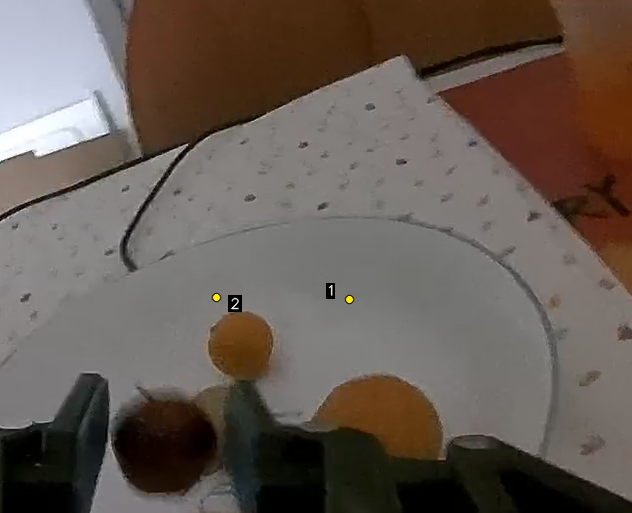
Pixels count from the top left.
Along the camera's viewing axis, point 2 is 0.292 m out.
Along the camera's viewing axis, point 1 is 0.273 m out.
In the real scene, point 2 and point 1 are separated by 0.056 m, point to point.
